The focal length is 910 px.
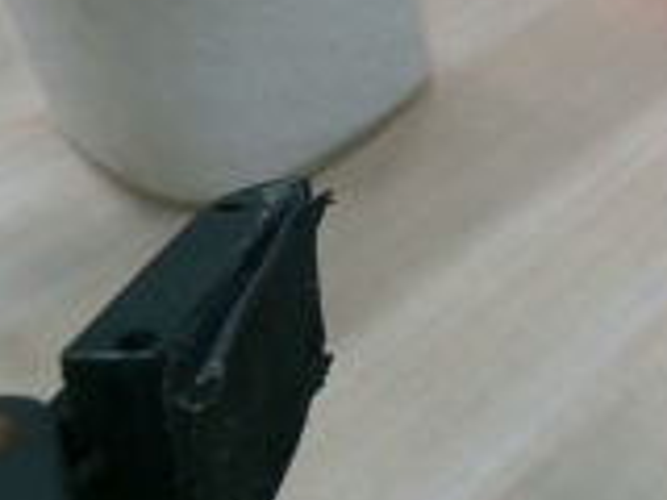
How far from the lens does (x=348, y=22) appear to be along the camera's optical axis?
17.1cm

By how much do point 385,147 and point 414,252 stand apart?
0.03m

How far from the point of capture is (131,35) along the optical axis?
159 mm

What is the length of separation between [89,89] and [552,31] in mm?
108

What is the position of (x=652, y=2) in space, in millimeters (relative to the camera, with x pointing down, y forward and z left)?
(-64, 220, -82)

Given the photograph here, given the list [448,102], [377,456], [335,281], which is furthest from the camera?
[448,102]

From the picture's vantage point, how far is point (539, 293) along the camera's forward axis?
0.16 metres

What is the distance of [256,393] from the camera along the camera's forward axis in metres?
0.08

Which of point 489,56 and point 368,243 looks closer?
point 368,243

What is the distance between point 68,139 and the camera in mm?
212

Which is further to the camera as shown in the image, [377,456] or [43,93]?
[43,93]

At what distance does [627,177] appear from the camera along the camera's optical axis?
0.18 metres

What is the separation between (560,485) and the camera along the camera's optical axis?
0.14 metres

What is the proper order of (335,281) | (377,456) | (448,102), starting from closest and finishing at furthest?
(377,456)
(335,281)
(448,102)

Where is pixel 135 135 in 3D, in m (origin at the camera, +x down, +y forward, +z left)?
(-0.021, 0.178, 0.035)

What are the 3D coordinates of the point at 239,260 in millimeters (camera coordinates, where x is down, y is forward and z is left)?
(1, 86, 8)

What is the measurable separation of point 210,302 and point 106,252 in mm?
112

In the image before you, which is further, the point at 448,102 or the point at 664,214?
the point at 448,102

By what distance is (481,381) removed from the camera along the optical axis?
0.495 feet

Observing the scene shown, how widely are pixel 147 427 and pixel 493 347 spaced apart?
92 millimetres

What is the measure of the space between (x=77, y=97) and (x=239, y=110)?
0.108 feet

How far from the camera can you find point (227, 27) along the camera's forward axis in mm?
157
